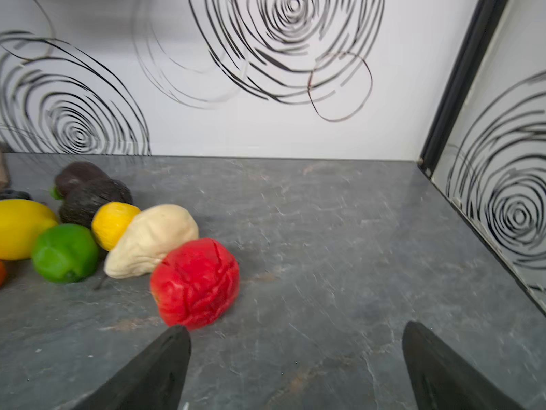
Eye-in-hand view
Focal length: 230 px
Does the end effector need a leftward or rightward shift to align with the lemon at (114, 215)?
Left
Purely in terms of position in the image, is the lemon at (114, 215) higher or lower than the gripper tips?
Higher
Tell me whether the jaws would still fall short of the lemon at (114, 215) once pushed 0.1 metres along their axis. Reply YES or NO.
YES
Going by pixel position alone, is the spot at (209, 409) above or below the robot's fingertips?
Below
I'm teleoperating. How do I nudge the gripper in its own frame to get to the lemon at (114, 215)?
Left: 0.202 metres; down: 0.041 metres; forward: 0.167 metres
